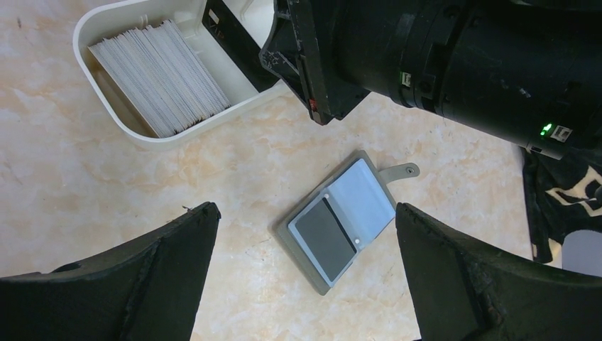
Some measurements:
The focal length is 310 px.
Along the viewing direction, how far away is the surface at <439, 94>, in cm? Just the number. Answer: 13
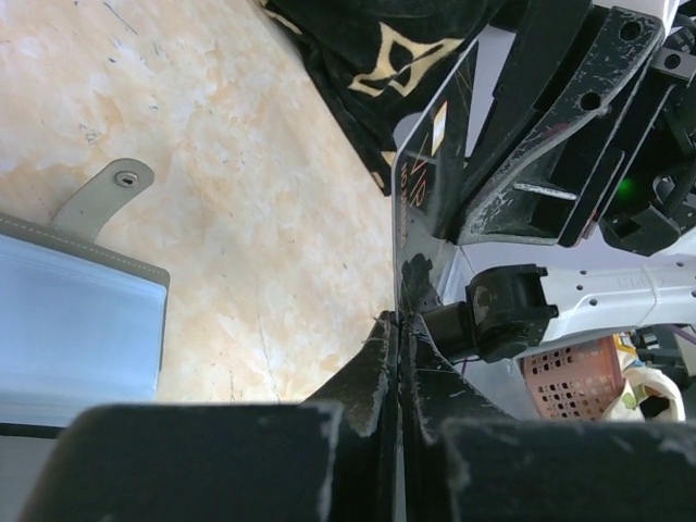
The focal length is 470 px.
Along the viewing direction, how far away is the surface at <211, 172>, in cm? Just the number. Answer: 35
